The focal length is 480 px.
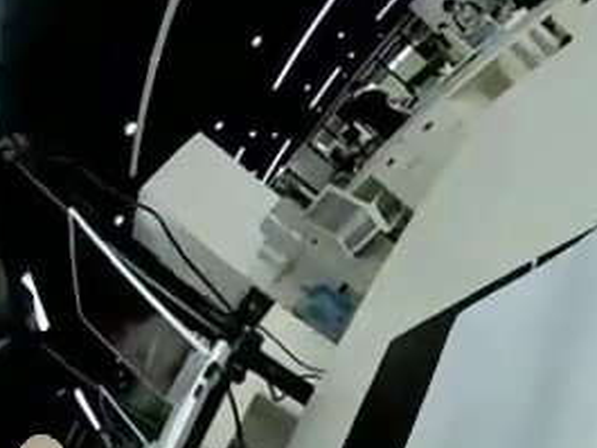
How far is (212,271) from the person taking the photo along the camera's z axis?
15.223ft

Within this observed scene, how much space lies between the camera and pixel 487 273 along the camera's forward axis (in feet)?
1.154

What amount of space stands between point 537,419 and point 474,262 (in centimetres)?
23.7

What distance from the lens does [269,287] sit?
435.6cm

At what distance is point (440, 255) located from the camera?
19.72 inches

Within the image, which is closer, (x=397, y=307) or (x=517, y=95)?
(x=397, y=307)

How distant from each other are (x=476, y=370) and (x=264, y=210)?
4549mm

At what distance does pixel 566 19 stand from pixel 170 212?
370.5cm

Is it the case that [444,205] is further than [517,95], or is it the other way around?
[517,95]

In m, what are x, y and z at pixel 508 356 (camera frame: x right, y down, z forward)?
(0.114, 0.073, 0.236)

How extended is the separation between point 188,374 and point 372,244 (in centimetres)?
288.0

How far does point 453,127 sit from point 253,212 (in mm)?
2662

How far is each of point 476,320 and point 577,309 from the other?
112 millimetres

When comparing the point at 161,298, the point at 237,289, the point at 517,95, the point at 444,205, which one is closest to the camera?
the point at 161,298

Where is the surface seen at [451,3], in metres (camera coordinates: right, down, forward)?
(1.589, -2.807, 5.280)

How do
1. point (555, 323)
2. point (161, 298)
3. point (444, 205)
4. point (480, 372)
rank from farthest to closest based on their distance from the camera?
point (444, 205) → point (161, 298) → point (480, 372) → point (555, 323)

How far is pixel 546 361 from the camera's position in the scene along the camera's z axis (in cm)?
19.8

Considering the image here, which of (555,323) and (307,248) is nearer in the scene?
(555,323)

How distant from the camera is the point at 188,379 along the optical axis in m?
0.542

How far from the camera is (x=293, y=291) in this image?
4.296 metres

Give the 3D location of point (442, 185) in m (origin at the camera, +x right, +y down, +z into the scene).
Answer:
(0.235, -0.067, 0.768)

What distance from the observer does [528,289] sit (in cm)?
26.9

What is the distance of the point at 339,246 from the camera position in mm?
3535
